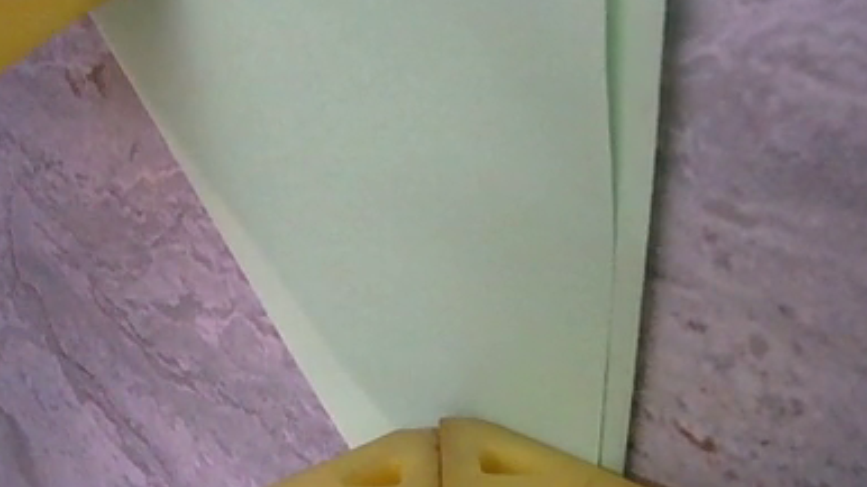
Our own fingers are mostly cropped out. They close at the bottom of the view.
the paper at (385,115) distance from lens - 8.6 centimetres.
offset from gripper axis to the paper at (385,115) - 0.6 centimetres left / 3.7 centimetres up.
